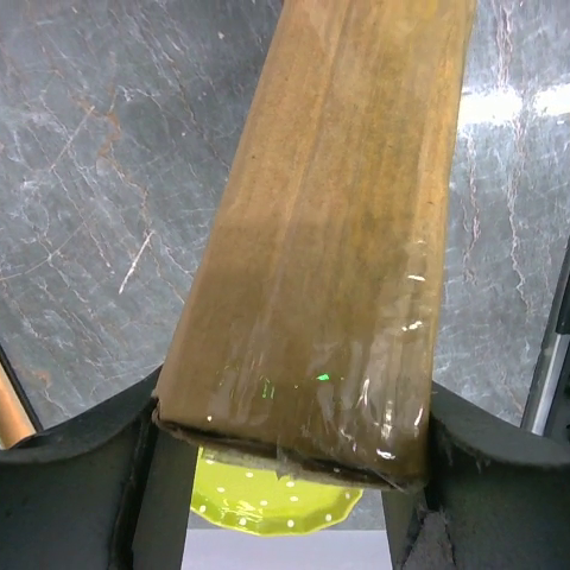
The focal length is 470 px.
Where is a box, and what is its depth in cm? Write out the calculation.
Location: (334, 238)
Edges: (215, 220), (445, 245)
Apparent size = √((445 − 215)² + (245 − 220)²) = 231 px
True size ≈ 4.8 cm
Distance = focal length × true size / apparent size = 470 × 4.8 / 231 = 9.8 cm
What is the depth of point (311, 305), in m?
0.089
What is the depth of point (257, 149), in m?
0.102
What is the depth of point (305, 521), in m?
0.503
